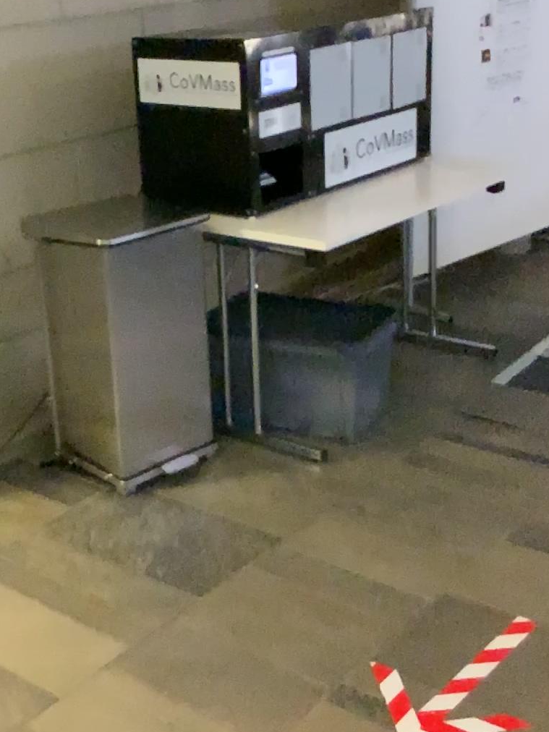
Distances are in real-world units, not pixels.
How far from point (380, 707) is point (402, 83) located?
225cm

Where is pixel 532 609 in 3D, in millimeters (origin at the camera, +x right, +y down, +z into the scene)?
(593, 559, 2739)

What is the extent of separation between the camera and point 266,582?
2885 mm

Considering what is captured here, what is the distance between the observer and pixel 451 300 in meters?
4.86

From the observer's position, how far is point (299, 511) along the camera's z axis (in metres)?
3.22

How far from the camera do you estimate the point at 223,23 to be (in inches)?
174

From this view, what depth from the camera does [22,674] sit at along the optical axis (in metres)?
2.55

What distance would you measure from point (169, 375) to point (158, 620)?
2.99ft

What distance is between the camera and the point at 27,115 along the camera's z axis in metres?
3.73

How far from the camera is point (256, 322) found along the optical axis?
3.68 metres

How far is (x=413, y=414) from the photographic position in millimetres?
3829

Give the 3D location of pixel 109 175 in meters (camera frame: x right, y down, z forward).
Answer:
(-0.58, -0.67, 4.02)

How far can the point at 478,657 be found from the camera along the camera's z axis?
2.57 meters

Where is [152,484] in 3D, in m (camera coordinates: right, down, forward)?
(-0.35, 0.34, 3.36)
